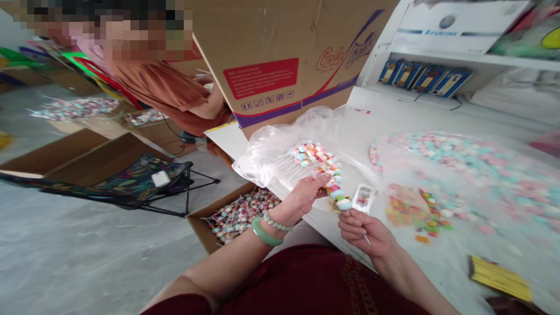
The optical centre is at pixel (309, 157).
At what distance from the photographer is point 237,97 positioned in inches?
14.70

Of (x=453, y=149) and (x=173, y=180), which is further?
(x=173, y=180)

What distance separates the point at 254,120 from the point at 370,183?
0.488 metres

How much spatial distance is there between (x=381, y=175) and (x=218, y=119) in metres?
0.922

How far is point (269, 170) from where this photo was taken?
1.401 ft

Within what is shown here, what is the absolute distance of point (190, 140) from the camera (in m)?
0.907

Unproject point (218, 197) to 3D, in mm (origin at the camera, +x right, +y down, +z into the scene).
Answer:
(-716, 413, 1102)

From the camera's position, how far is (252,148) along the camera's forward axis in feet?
1.562

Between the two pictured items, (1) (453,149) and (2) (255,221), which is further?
(1) (453,149)

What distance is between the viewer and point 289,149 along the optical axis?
0.551 m

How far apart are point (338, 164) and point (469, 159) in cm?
39.0

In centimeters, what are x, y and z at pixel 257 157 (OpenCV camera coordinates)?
(-17.1, -0.1, 46.0)

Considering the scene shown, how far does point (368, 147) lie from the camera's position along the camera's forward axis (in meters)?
0.597

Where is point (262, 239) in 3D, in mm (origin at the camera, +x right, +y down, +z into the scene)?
(-78, 182, 235)

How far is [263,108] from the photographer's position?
1.541 ft

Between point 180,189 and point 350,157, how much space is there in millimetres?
963

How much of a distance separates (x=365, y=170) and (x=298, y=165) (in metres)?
0.223

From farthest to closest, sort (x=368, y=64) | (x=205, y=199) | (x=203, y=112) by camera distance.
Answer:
1. (x=205, y=199)
2. (x=368, y=64)
3. (x=203, y=112)

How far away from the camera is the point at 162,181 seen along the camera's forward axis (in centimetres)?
83.2

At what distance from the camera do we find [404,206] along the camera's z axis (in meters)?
0.410

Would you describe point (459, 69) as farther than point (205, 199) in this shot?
No

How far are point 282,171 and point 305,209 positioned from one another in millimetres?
252

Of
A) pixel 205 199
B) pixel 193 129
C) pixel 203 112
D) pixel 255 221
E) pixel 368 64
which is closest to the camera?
pixel 255 221
